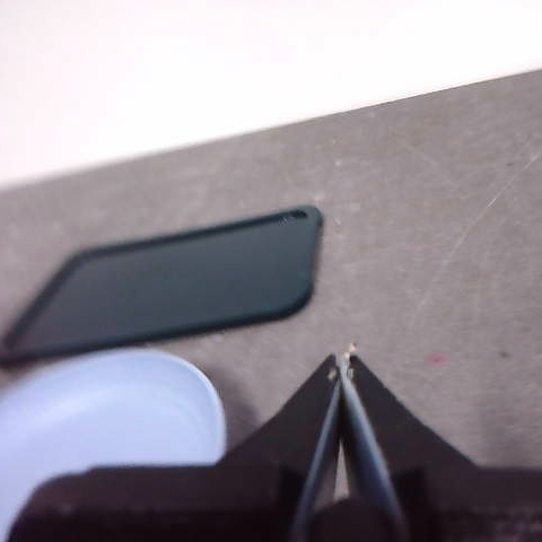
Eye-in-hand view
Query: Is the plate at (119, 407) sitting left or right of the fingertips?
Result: Left, judging by the image.
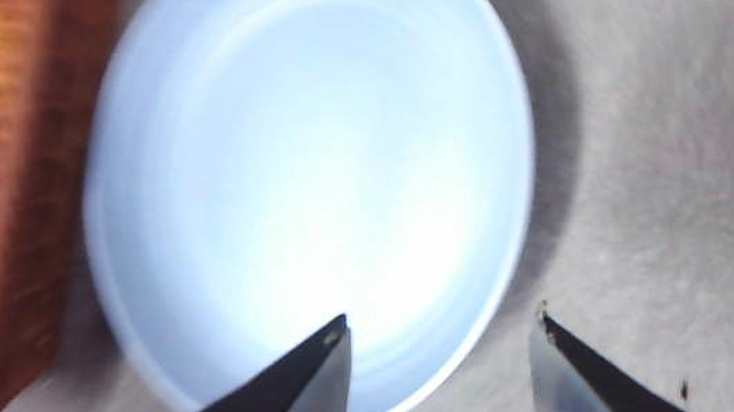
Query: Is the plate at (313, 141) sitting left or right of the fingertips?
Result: Left, judging by the image.
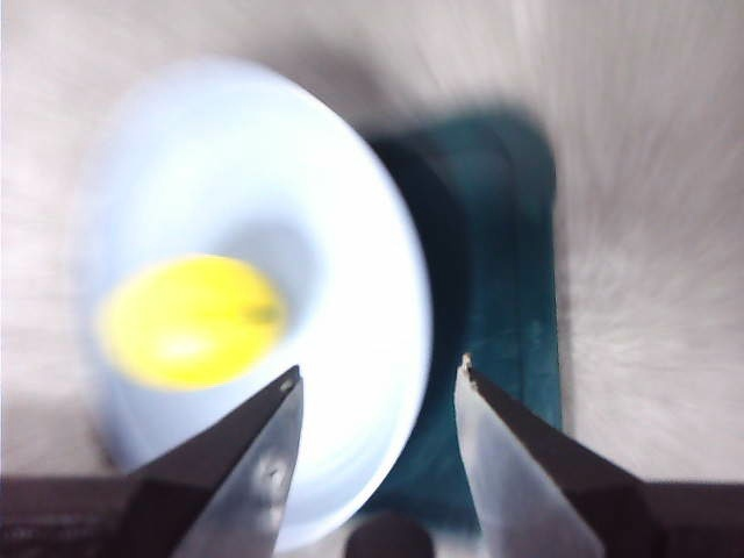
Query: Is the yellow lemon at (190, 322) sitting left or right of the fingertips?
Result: Left, judging by the image.
